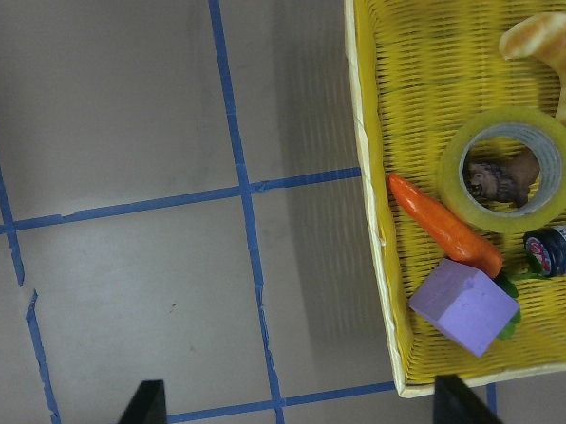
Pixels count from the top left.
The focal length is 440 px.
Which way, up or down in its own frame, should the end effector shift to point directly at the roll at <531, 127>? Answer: It's up.
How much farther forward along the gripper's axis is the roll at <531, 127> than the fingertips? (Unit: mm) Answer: 231 mm from the fingertips.
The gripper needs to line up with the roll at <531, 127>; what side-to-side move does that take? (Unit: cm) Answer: Should be 21.4 cm to the right.
